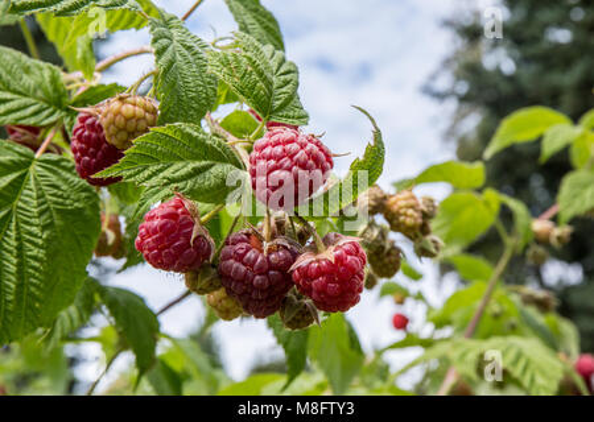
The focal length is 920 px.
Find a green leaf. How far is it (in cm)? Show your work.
Position in the image: (514, 361)
Opposite edges: (428, 348), (564, 371)
Size in the image = sqrt((564 - 428)^2 + (371 - 348)^2) = 138 px
Real size ≈ 6.0 cm
Depth = focal length * real size / size in the image = 920 * 6.0 / 138 = 40.0 cm
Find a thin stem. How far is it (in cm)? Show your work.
Position in the image: (479, 311)
Opposite edges: (441, 394), (514, 239)
Size in the image = sqrt((514 - 441)^2 + (394 - 239)^2) = 171 px
Real size ≈ 8.2 cm
Depth = focal length * real size / size in the image = 920 * 8.2 / 171 = 44.1 cm
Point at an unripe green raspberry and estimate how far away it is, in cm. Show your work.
Position in the image: (127, 119)
Opposite edges: (104, 131), (155, 103)
Size in the image = sqrt((155 - 104)^2 + (131 - 103)^2) = 58 px
Real size ≈ 1.4 cm
Depth = focal length * real size / size in the image = 920 * 1.4 / 58 = 22.2 cm
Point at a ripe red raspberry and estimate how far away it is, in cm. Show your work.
Position in the image: (256, 272)
Opposite edges: (242, 231), (272, 313)
Size in the image = sqrt((272 - 242)^2 + (313 - 231)^2) = 87 px
Real size ≈ 2.1 cm
Depth = focal length * real size / size in the image = 920 * 2.1 / 87 = 22.2 cm
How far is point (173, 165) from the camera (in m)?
0.22
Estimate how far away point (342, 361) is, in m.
0.38
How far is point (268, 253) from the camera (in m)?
0.23
